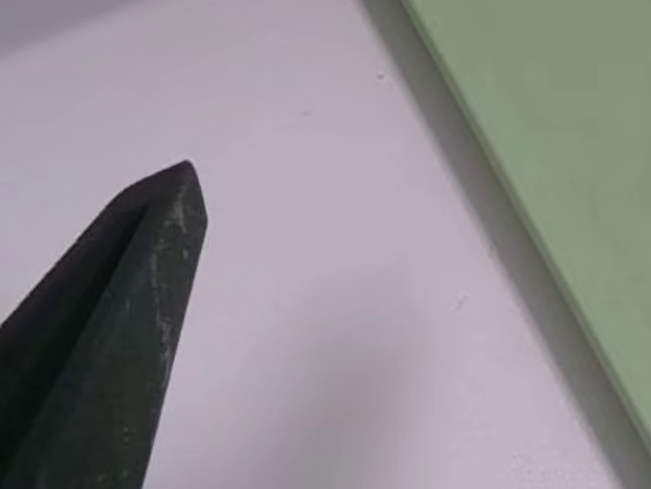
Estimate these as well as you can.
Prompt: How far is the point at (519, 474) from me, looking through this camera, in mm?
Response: 225 millimetres

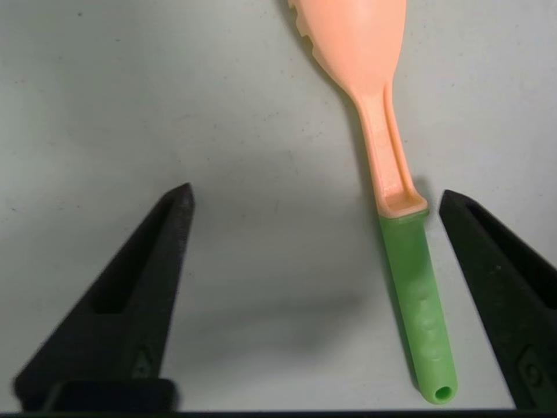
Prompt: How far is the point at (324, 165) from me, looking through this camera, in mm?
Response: 131 millimetres

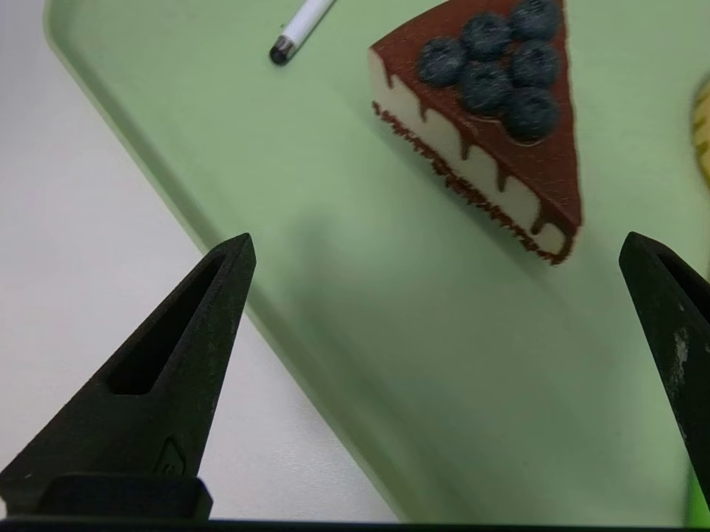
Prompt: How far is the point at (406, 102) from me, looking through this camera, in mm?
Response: 161 millimetres

